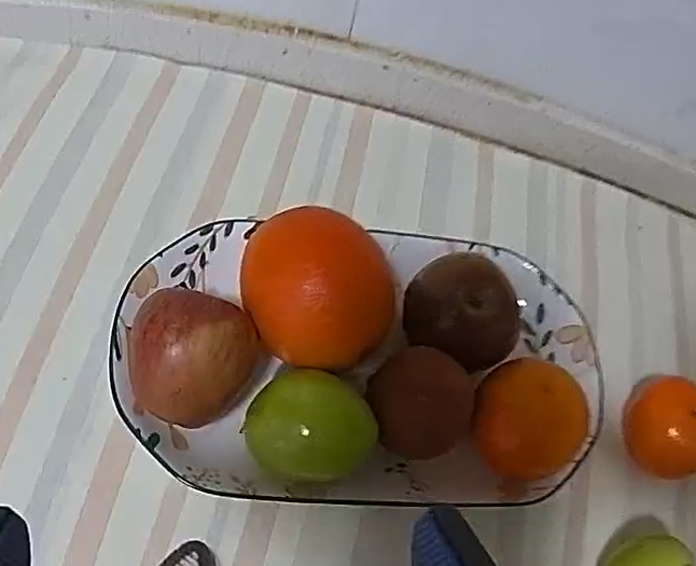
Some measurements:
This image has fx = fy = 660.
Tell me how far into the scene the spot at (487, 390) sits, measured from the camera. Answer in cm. 33.0 cm
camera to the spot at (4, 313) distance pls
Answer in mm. 344 mm
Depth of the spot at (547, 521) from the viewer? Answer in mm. 350 mm
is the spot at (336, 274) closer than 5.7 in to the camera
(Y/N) N
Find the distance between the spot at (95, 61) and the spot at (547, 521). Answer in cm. 43.9 cm
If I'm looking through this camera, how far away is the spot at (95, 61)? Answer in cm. 45.3 cm
